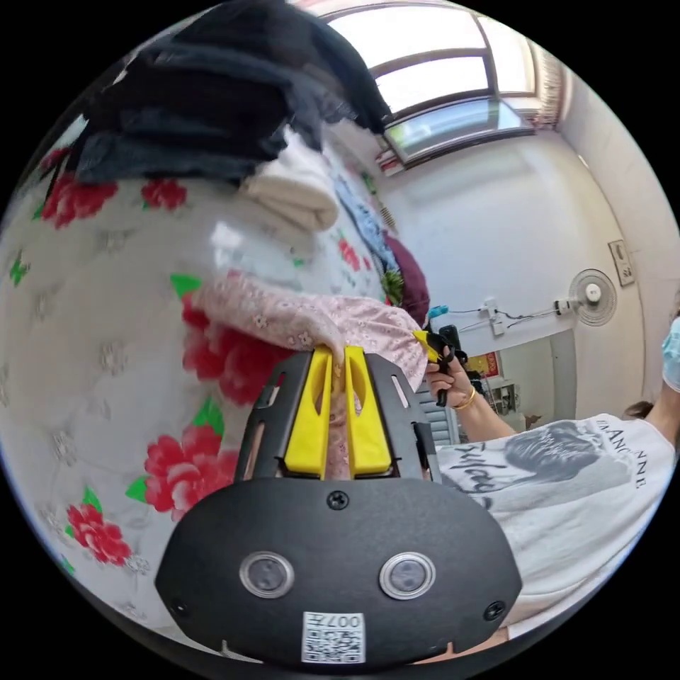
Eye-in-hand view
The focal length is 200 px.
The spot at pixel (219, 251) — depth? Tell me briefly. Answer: Looks like 11.4 inches.
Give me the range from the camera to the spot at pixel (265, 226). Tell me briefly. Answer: Estimated at 16.0 inches.
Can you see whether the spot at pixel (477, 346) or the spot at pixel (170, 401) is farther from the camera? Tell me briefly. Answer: Looks like the spot at pixel (477, 346).
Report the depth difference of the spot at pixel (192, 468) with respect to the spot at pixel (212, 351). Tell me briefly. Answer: Looks like -2.7 inches.
